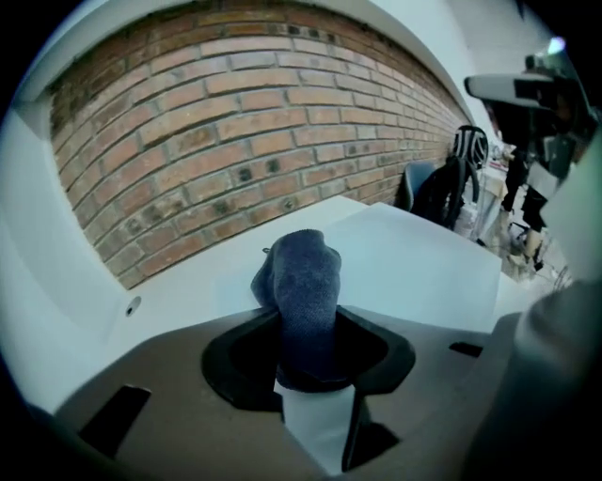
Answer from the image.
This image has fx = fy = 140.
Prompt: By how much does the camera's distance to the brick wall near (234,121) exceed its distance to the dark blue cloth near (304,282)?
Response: Measured from the camera, the brick wall near (234,121) sits behind the dark blue cloth near (304,282) by 16.3 cm.

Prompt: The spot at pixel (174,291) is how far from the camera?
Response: Measured from the camera, the spot at pixel (174,291) is 24.5 cm away.

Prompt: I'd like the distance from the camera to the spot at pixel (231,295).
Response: The spot at pixel (231,295) lies at roughly 22.1 cm from the camera.

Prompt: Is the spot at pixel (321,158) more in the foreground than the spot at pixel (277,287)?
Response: no

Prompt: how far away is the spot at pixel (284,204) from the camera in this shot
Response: From where the picture was taken, the spot at pixel (284,204) is about 41.6 cm away.

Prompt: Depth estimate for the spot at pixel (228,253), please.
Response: Looking through the camera, the spot at pixel (228,253) is about 32.6 cm away.

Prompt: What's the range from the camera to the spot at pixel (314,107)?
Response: The spot at pixel (314,107) is at a depth of 31.6 cm.

